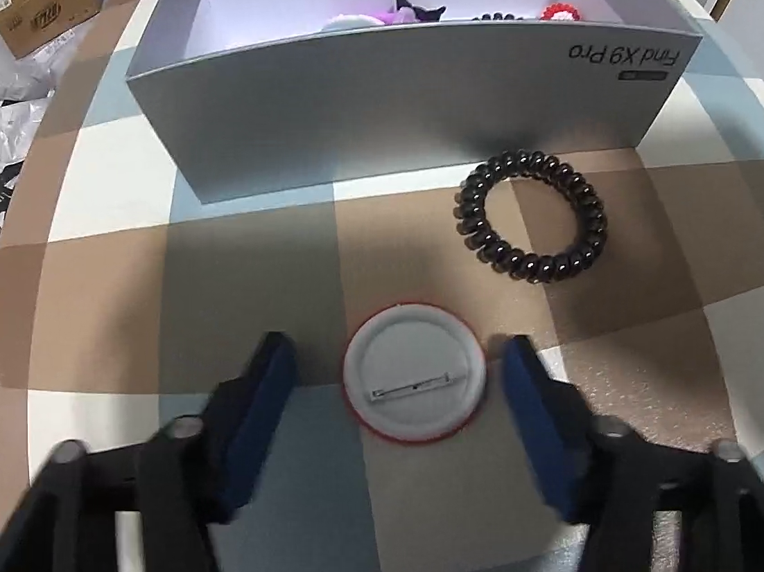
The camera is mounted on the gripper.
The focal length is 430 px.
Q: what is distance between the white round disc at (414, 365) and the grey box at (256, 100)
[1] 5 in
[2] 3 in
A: 2
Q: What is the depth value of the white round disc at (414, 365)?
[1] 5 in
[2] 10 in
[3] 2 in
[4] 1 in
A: 1
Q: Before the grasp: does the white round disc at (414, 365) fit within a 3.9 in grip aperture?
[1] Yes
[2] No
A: 1
